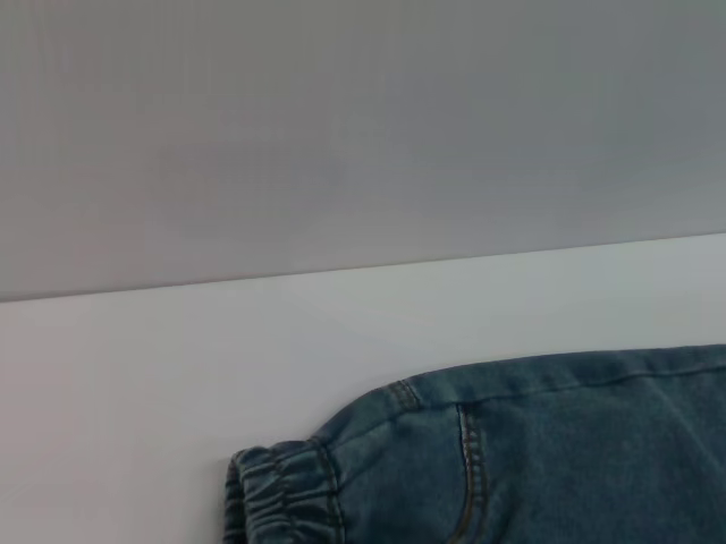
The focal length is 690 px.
Between point 559,70 and the gathered waistband at 285,499, how far is it, in centimetres? A rough figure will do. Tell me briefly.
Around 25 cm.
In three-dimensional space, how far apart are point 399,483 and point 289,124, in centimetres? A rough figure will do. Tell me briefly.
19 cm or so.
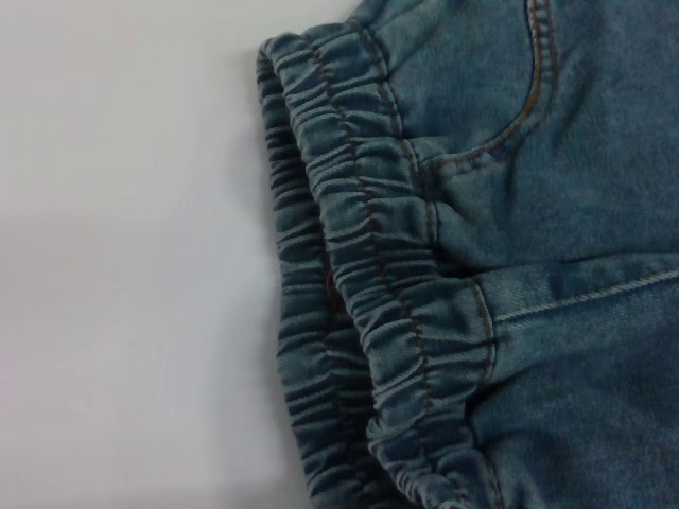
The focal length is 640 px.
Between point 30,89 and point 453,218, how far is it, in centimetres? A rough figure will do. Tell me briefly.
Around 18 cm.
In three-dimensional space, how far apart are the ruched waistband at 362,286 and point 363,415, in centimetres? A rough figure will do. Tell me briefly.
5 cm or so.
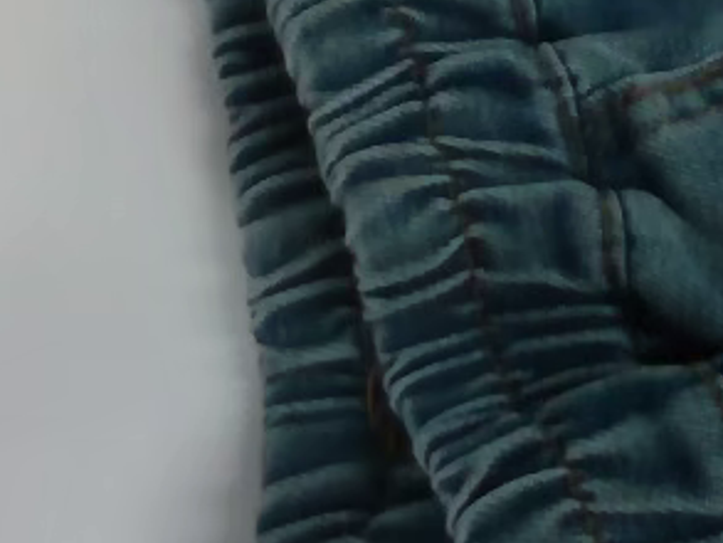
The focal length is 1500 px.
Between point 519,386 and point 16,361, how far is it, in centimetres? A rough figure will do. Tell me briefly.
Around 8 cm.
In three-dimensional space, how far apart are point 117,329 and the gathered waistband at 465,376, in centimetres? A rough figure will do. Tell me briefly.
6 cm or so.
